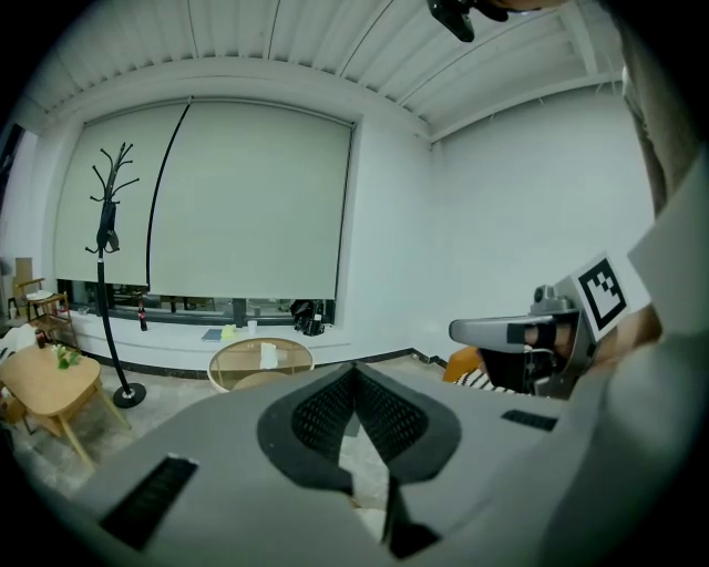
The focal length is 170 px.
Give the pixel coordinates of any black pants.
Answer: I can't spot any black pants.
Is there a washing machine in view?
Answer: no
Along the viewing direction, how far away is the table at pixel (235, 358)?
Answer: about 0.89m
How far is point (320, 287) from me, looking through this camera?
Answer: about 1.55m
Estimate the camera's range to point (444, 185).
Answer: about 1.65m
